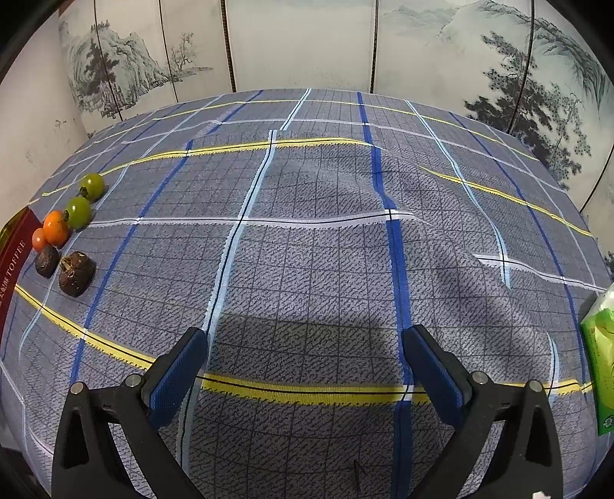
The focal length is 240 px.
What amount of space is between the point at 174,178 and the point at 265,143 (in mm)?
102

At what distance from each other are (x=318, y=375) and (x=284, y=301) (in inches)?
1.72

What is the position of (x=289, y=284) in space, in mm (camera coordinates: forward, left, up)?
(131, 9, -13)

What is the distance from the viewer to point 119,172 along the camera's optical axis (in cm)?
23.8

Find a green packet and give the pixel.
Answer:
[601, 357]

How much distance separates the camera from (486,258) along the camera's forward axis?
13.5 cm

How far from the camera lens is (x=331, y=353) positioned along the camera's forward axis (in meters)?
0.105

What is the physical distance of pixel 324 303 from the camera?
12.3 centimetres

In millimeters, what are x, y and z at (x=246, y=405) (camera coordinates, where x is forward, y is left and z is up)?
(87, 26, -64)

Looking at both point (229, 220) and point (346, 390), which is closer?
point (346, 390)

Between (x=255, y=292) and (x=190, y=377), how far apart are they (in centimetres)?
6.0

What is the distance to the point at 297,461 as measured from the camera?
7.2 centimetres

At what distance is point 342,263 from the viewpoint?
0.457ft

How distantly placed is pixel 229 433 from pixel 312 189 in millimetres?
165

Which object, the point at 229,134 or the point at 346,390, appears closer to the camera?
the point at 346,390

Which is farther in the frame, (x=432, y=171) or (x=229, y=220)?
(x=432, y=171)

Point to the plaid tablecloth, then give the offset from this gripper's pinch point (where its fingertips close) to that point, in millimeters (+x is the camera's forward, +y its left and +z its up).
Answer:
[326, 230], offset (24, -13, 56)

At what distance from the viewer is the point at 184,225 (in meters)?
0.163

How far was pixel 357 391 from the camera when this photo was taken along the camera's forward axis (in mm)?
92
